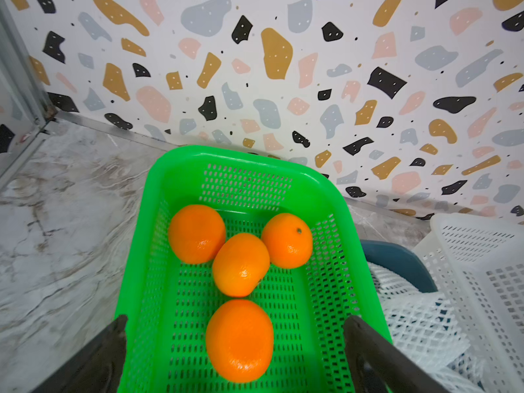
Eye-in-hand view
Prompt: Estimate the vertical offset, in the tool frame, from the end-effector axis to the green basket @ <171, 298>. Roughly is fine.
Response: down by 0.13 m

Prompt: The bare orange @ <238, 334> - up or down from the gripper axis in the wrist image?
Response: down

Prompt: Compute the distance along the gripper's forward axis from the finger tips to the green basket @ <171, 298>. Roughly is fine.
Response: roughly 0.13 m

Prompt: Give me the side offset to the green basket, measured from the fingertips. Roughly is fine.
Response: left by 0.08 m

